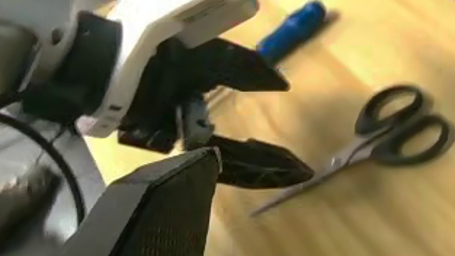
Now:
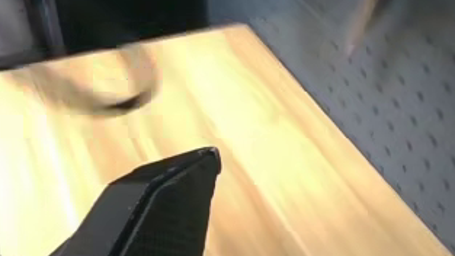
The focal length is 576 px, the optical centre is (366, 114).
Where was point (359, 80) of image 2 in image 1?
out of view
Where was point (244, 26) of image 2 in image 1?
out of view
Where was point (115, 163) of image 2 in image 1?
hidden
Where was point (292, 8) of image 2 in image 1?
out of view
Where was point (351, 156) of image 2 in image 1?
[445, 5]
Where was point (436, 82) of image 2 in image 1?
out of view
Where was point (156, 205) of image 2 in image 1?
on the gripper
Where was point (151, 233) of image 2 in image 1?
on the gripper
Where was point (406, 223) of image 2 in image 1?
out of view
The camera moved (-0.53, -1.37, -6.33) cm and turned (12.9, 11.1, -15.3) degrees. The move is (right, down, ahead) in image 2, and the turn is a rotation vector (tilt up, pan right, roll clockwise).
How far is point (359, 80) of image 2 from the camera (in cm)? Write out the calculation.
Match in image 1: out of view, so can't triangulate
Depth ≈ 48.0 cm
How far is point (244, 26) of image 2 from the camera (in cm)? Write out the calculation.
Match in image 1: out of view, so can't triangulate
Depth ≈ 67.0 cm
